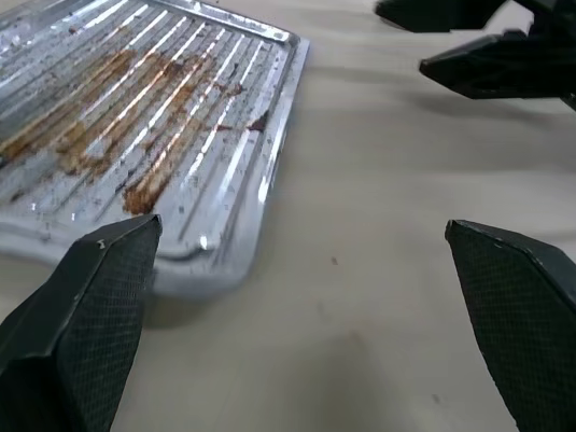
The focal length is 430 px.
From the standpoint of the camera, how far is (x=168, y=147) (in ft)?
0.56

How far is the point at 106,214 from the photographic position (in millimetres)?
134

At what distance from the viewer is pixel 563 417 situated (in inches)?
2.51

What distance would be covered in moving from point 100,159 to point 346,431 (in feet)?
0.40

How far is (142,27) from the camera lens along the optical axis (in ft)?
0.82

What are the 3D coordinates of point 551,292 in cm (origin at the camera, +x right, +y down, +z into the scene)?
(4.2, 1.2, 6.8)

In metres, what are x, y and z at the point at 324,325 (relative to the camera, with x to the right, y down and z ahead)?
(0.010, 0.032, 0.124)

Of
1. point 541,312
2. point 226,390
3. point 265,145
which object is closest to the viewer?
point 541,312

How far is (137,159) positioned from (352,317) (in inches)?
3.81

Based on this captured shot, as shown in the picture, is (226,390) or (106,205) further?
(106,205)

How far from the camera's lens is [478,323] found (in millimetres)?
88

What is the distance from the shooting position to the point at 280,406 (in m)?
0.10

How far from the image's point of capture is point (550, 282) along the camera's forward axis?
6.9 cm

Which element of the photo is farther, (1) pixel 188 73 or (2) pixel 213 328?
(1) pixel 188 73

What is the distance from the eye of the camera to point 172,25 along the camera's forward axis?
26.3 centimetres

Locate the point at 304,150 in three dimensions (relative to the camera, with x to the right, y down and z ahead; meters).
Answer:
(0.007, -0.030, 0.191)

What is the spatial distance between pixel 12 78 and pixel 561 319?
20.3cm

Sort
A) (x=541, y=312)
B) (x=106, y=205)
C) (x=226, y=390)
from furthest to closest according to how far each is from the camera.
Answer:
(x=106, y=205) > (x=226, y=390) > (x=541, y=312)

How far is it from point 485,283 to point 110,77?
7.25 inches

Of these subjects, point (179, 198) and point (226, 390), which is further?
point (179, 198)

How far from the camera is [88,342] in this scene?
0.208 ft

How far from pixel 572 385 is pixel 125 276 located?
2.92 inches

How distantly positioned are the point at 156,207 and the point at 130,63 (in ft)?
0.36
